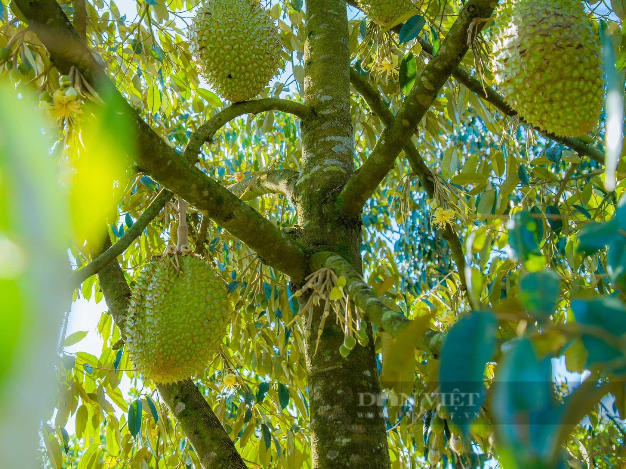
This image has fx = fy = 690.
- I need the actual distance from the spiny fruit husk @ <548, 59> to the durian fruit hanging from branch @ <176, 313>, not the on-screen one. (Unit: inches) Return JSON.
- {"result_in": 28.4}
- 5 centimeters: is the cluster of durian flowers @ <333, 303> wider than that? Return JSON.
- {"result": true}
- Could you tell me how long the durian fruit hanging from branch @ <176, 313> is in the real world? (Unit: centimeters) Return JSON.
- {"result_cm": 32.0}
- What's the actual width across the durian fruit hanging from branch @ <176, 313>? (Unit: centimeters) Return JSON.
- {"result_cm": 17.3}
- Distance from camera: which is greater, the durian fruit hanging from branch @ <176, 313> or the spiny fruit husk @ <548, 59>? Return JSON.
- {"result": "durian fruit hanging from branch"}
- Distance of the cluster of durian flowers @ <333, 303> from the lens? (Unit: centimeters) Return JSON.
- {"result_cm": 118.9}
